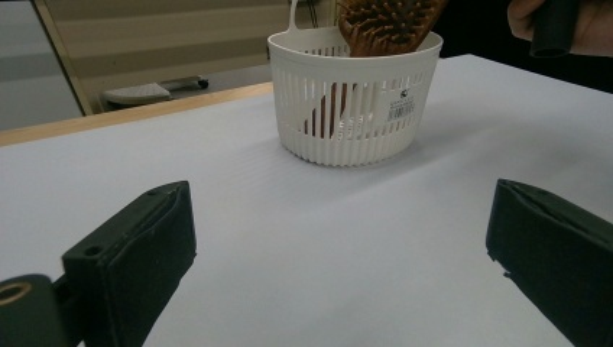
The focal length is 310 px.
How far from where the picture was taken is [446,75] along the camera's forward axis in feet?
1.66

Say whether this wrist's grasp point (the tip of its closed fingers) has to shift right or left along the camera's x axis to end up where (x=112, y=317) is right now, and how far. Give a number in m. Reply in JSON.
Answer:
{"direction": "left", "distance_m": 0.044}

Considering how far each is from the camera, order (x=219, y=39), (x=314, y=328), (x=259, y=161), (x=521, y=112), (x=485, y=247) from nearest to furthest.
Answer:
(x=314, y=328)
(x=485, y=247)
(x=259, y=161)
(x=521, y=112)
(x=219, y=39)

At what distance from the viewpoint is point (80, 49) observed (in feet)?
3.67

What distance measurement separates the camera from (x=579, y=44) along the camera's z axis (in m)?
0.23

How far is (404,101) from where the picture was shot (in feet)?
0.86

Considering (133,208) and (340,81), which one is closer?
(133,208)

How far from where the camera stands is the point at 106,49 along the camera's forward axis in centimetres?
116.4

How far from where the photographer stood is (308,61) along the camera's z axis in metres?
0.24

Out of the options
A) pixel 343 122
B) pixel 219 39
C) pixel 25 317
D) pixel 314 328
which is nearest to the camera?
pixel 25 317

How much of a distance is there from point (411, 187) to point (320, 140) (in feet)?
0.29

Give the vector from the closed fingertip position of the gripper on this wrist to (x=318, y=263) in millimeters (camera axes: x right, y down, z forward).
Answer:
(-2, 51, 89)

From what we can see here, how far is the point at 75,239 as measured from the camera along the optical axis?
0.21 metres

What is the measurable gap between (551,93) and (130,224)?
55.9 centimetres

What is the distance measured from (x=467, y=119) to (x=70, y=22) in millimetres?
1294

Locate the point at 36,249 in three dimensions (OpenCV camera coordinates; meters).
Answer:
(-0.182, 0.051, 0.209)

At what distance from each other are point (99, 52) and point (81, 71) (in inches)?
3.75

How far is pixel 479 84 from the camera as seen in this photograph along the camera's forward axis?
0.47 m

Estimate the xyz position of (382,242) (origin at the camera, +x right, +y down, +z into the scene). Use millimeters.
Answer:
(52, 47, 217)

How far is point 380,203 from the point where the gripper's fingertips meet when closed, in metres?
0.15

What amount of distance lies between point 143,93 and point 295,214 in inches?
70.86

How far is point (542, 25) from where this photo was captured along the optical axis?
23.0cm

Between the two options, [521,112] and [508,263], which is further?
[521,112]

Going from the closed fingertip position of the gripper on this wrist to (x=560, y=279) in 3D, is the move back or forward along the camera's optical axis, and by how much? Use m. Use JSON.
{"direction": "back", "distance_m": 0.041}

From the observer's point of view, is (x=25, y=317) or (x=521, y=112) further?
(x=521, y=112)

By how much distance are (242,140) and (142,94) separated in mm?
1667

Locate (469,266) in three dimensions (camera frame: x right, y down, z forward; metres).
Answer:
(0.104, 0.060, 0.201)
